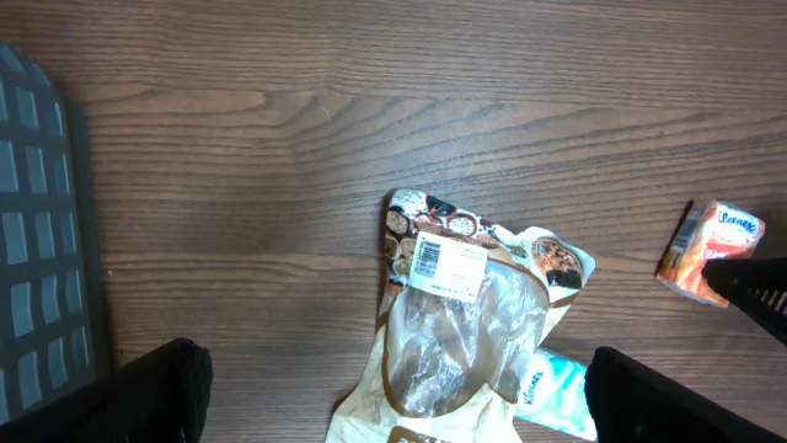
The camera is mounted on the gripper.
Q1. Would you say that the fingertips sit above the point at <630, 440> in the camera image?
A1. yes

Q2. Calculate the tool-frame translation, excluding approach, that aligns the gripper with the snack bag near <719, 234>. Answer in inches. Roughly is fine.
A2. right: 10, down: 3

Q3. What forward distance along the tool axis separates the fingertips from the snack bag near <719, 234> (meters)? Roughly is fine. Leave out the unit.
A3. 0.21

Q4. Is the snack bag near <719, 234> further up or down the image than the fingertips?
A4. up

